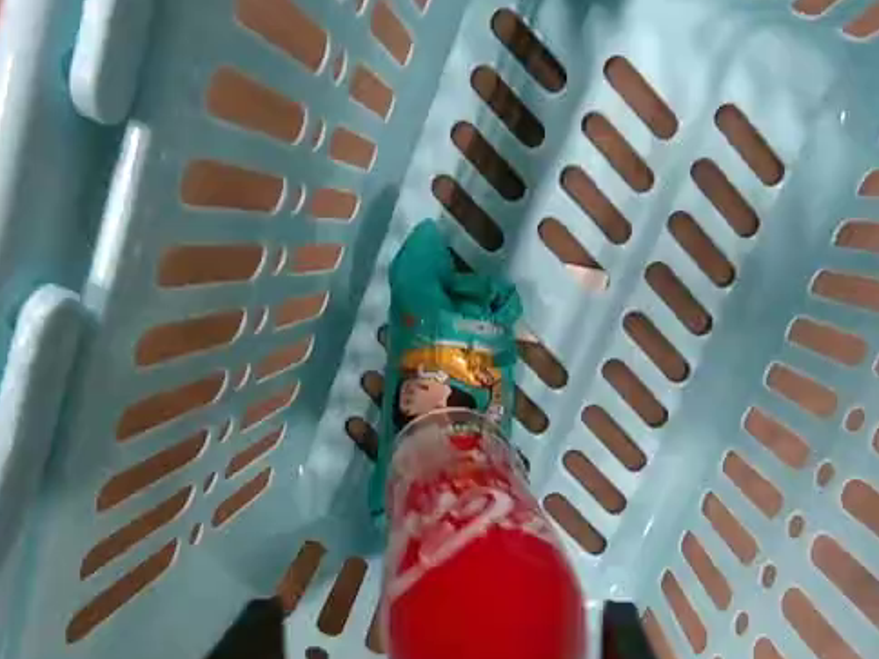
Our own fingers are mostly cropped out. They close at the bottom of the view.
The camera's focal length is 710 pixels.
Figure out if the end effector must move up or down in its own image frame to point at the teal packet at pixel (445, 322).
up
Along the line the hand is pointing, how far ahead of the fingertips does the teal packet at pixel (445, 322) lie?
9.5 cm
What depth does the camera see the glossy red bottle at pixel (480, 647) at?
12.8 cm
how far left or right do the fingers have to go to be in line with the glossy red bottle at pixel (480, 647)
right 0.8 cm
